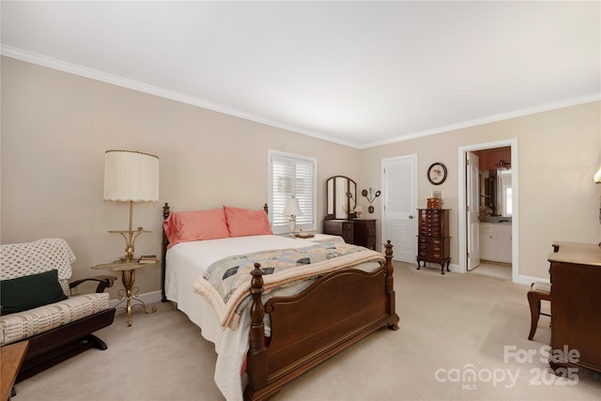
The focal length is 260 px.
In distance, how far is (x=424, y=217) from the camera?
4.68 m

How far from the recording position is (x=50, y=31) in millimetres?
2168

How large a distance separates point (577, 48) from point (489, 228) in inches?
152

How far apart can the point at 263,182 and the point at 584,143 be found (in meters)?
4.48

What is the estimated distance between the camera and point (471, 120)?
433cm

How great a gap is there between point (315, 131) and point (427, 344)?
12.6ft

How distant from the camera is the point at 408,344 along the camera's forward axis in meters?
2.19

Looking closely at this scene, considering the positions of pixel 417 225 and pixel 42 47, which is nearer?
pixel 42 47

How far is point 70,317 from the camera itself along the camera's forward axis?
6.21 feet

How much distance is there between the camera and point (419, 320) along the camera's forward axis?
2635 millimetres

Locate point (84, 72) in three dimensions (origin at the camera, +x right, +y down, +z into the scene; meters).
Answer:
(-2.29, -1.36, 2.72)

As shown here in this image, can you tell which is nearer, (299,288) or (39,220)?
(299,288)

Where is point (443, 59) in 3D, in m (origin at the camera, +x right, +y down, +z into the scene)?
(1.41, -1.38, 2.52)

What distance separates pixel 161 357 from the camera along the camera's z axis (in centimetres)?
201

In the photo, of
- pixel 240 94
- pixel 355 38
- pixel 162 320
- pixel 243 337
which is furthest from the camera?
pixel 240 94

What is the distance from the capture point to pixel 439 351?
208 centimetres

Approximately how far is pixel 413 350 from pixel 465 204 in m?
3.35

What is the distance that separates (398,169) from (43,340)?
5.48 metres

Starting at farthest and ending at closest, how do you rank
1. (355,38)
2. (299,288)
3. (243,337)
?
(355,38) > (299,288) > (243,337)

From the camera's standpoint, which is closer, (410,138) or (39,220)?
(39,220)

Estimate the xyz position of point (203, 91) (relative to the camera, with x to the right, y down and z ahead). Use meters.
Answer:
(-1.24, -1.39, 3.27)

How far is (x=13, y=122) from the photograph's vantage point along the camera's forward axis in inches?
93.9

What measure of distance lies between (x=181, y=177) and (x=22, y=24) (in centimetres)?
184
